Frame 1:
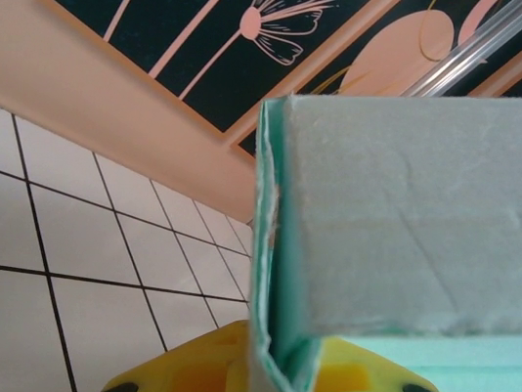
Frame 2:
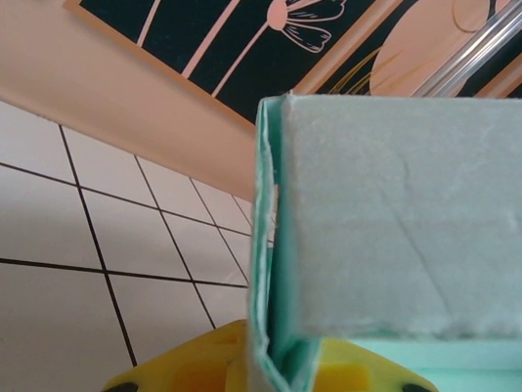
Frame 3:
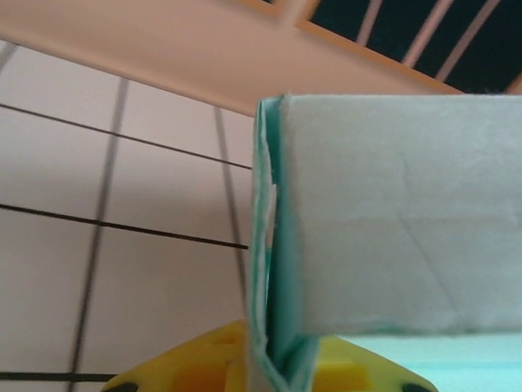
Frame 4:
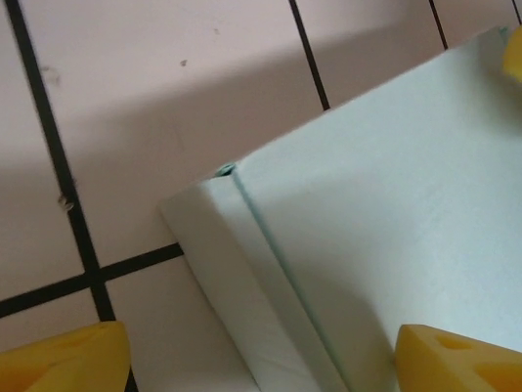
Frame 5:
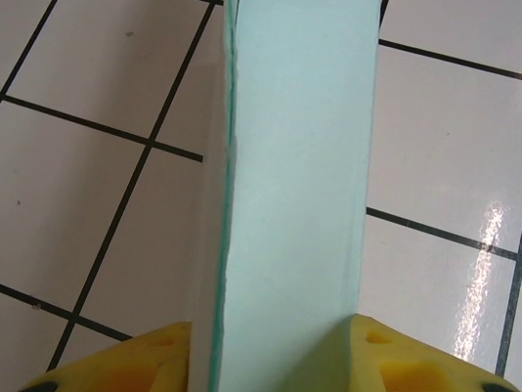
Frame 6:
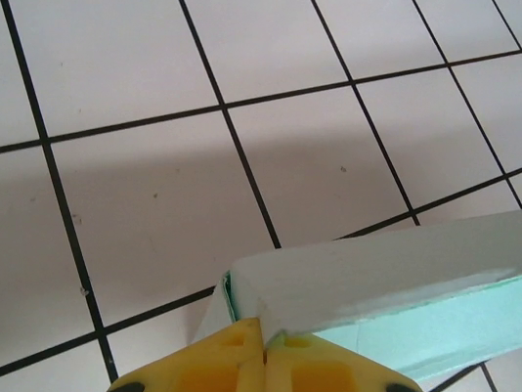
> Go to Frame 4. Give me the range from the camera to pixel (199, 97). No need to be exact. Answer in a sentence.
Judging by eye, pixel (199, 97) is 13 centimeters from the camera.
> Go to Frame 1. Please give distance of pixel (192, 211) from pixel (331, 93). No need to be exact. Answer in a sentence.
Taking depth into account, pixel (192, 211) and pixel (331, 93) are 31 centimeters apart.
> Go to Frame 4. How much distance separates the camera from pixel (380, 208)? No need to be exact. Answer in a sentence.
The image puts pixel (380, 208) at a depth of 10 centimeters.
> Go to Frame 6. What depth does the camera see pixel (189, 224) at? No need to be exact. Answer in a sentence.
The camera is separated from pixel (189, 224) by 21 centimeters.
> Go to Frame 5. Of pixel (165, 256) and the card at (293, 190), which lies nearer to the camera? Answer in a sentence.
In the comparison between pixel (165, 256) and the card at (293, 190), the closer to the camera is the card at (293, 190).
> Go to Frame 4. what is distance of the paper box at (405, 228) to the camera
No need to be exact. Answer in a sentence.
The z-distance from the camera to the paper box at (405, 228) is 11 centimeters.
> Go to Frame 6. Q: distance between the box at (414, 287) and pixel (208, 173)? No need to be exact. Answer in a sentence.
A straight line from the box at (414, 287) to pixel (208, 173) would be 15 centimeters long.
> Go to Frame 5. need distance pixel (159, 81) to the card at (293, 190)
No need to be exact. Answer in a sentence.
A straight line from pixel (159, 81) to the card at (293, 190) would be 17 centimeters long.
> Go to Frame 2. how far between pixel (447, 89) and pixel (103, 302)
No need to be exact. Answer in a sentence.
Pixel (447, 89) and pixel (103, 302) sit about 74 centimeters from each other.
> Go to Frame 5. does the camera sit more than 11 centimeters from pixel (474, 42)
Yep
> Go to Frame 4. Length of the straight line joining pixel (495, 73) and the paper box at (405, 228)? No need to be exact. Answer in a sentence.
A straight line from pixel (495, 73) to the paper box at (405, 228) would be 8 centimeters long.
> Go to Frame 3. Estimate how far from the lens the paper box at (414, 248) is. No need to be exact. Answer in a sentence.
In camera coordinates, the paper box at (414, 248) has a depth of 5 centimeters.
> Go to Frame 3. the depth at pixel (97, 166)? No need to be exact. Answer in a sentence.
From where the picture was taken, pixel (97, 166) is about 29 centimeters away.
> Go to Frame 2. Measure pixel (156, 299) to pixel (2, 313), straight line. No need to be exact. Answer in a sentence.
The real-world distance between pixel (156, 299) and pixel (2, 313) is approximately 12 centimeters.
